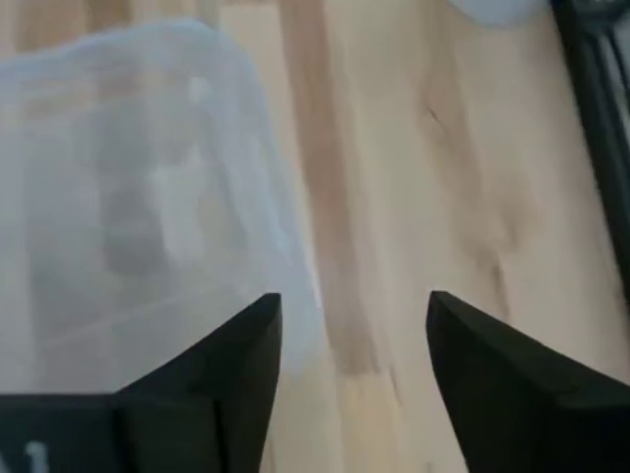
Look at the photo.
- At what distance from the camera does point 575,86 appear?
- roughly 342 mm
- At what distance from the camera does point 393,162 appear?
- roughly 306 mm
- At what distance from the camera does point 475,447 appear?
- roughly 81 mm
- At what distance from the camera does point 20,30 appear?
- roughly 282 mm
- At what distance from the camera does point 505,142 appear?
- roughly 324 mm
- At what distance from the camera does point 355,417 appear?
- roughly 267 mm
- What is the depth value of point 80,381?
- roughly 246 mm
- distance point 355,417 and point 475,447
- roughly 201 mm
